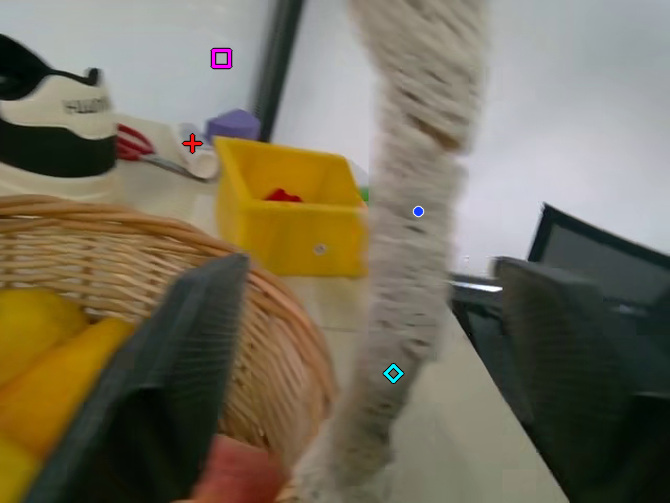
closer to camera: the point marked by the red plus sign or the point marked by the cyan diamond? point marked by the cyan diamond
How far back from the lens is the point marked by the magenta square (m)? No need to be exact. 0.79
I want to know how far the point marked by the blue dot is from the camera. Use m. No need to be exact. 0.08
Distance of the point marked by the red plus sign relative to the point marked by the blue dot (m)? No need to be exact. 0.50
